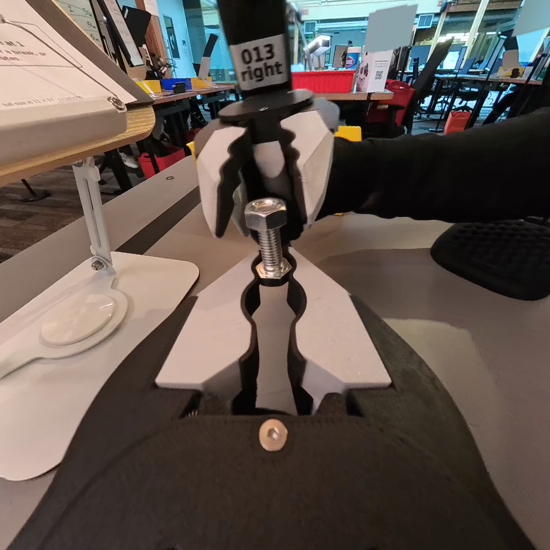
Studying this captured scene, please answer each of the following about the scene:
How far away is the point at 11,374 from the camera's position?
198 mm

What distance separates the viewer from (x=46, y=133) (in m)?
0.142

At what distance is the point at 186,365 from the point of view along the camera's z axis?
0.068 metres

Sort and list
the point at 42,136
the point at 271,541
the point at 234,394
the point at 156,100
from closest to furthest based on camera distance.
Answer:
the point at 271,541 → the point at 234,394 → the point at 42,136 → the point at 156,100

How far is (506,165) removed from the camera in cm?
23.9

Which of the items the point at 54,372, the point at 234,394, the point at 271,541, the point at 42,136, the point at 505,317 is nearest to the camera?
the point at 271,541

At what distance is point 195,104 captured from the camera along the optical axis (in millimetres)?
2876

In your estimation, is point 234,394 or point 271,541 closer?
point 271,541

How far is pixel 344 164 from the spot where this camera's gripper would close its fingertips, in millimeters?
149

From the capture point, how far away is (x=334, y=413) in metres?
0.056

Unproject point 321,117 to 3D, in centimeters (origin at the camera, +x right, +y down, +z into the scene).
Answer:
(2.8, -9.6, 14.1)

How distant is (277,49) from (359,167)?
0.126 m

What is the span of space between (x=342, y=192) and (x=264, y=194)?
4.04 inches

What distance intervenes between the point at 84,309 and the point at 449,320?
379mm

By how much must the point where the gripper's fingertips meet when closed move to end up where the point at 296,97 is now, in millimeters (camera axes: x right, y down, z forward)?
(15, -112, 14)

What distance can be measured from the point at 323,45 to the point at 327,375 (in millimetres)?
3953

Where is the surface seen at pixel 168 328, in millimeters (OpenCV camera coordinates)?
(-37, 19, 80)

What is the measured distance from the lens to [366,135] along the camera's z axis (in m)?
2.053

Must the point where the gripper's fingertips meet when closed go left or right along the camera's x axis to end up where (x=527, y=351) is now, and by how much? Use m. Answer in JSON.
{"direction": "right", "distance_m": 0.230}

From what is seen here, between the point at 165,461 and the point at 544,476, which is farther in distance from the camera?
the point at 544,476

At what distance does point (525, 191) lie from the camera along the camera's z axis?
0.246m

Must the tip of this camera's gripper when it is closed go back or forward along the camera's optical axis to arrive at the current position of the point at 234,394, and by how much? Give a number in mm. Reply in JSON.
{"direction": "back", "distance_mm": 78}

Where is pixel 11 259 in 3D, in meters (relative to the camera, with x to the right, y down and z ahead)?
(-0.374, -0.022, 0.328)

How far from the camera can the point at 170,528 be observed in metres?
0.038

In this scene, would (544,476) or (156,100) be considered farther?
(156,100)

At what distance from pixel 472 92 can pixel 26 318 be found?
6192mm

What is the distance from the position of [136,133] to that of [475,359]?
0.369m
